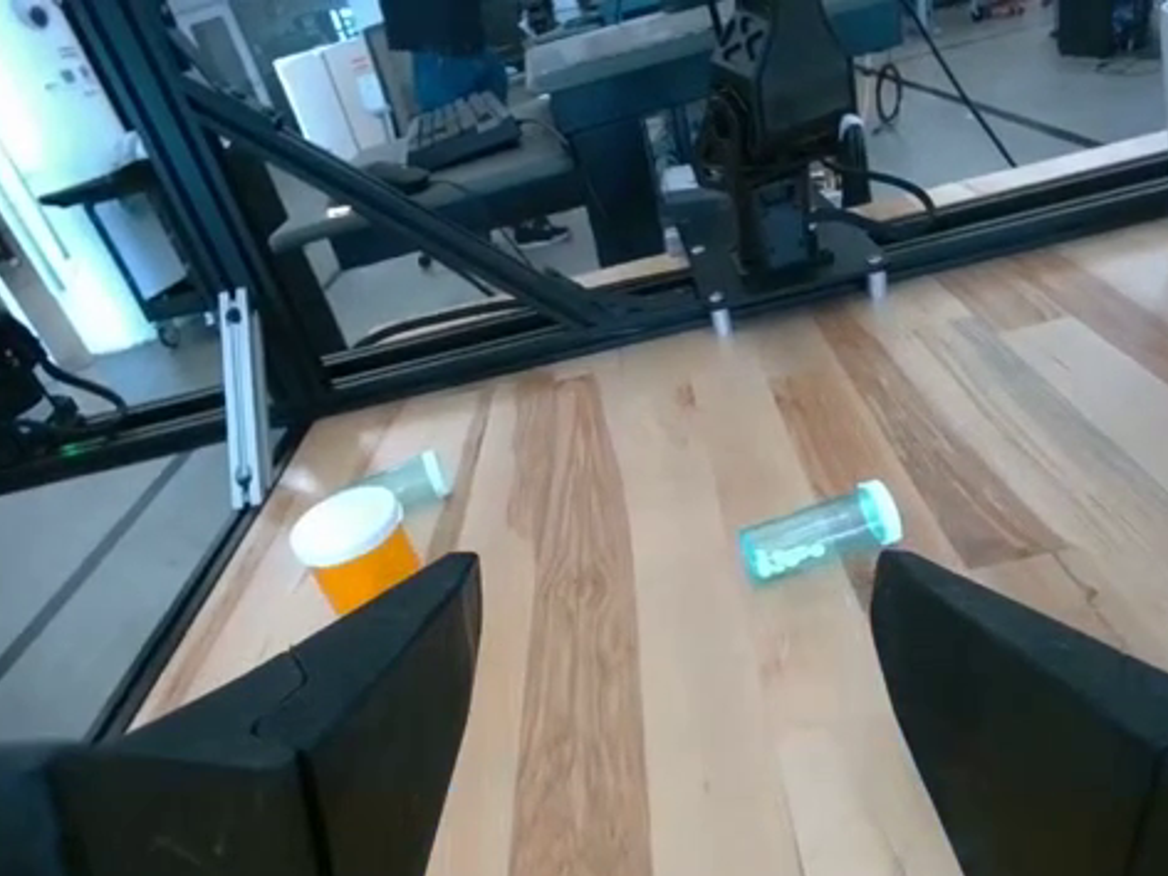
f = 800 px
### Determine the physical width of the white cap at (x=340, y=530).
4.4 cm.

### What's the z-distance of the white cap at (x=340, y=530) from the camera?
32.3 cm.

